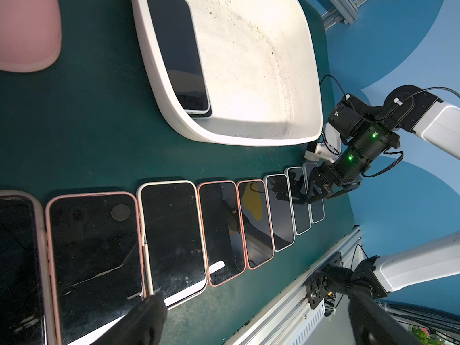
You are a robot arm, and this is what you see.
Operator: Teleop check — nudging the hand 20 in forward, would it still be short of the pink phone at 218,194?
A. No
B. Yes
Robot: A
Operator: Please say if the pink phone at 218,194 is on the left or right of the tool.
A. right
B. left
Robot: B
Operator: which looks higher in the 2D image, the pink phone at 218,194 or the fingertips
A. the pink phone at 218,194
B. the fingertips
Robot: A
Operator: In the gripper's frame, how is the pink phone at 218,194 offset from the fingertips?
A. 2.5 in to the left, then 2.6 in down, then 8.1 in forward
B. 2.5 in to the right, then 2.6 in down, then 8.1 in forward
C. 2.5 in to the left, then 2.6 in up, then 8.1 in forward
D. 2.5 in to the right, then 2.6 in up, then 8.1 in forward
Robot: A
